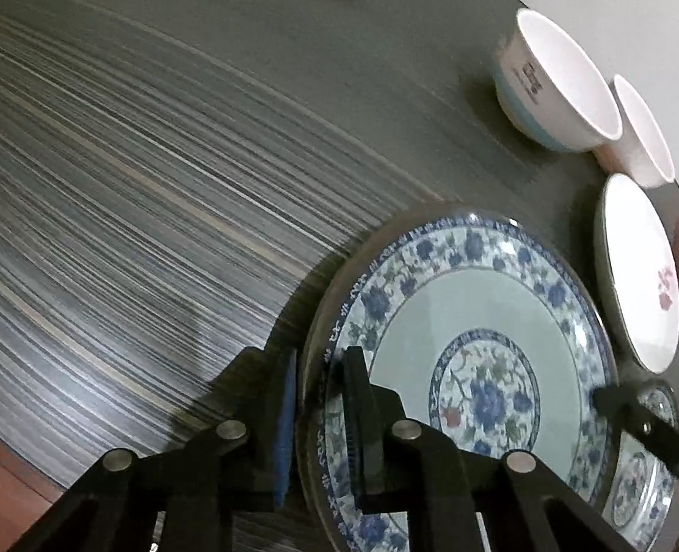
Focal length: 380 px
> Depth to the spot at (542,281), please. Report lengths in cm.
20.0cm.
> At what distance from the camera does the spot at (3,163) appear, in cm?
12.3cm.
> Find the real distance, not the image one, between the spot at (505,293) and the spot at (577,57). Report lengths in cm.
22.6cm.
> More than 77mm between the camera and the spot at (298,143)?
Yes.
